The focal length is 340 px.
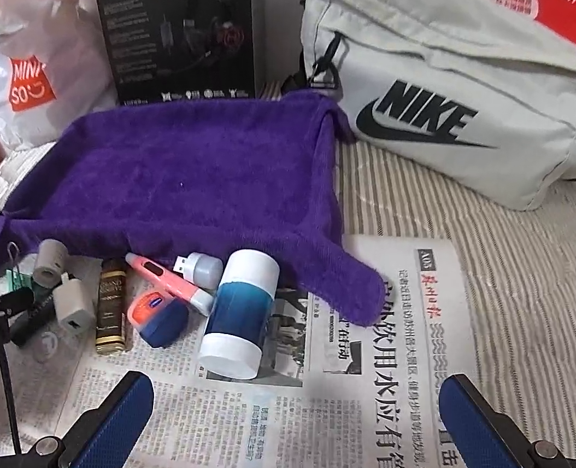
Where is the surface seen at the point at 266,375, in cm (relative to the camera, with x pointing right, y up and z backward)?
(-1.3, -8.6, -19.2)

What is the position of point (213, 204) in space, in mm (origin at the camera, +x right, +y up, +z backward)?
(-65, 27, -290)

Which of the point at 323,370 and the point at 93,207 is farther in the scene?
the point at 93,207

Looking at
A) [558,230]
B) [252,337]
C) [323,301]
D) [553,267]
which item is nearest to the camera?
[252,337]

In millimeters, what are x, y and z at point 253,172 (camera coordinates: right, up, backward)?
(-33, 60, -321)

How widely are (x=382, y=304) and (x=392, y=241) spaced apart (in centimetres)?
6.9

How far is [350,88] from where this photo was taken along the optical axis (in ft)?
1.050

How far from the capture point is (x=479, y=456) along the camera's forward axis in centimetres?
6.5

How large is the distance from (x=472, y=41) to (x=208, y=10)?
0.986 ft

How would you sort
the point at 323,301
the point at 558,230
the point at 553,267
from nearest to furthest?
the point at 323,301 < the point at 553,267 < the point at 558,230

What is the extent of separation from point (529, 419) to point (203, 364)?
220 millimetres

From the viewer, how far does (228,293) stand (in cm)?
19.5

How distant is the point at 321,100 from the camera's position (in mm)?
340

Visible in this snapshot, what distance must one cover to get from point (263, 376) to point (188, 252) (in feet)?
0.340

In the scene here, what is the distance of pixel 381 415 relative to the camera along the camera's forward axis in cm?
17.0

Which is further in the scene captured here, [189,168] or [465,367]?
[189,168]

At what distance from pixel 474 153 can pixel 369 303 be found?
0.192 metres

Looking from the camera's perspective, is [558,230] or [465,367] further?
[558,230]

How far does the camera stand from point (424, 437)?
0.513 ft

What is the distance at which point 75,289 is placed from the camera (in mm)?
206

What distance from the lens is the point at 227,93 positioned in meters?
0.430

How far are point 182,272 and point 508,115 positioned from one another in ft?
0.995

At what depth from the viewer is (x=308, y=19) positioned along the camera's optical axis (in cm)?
31.1
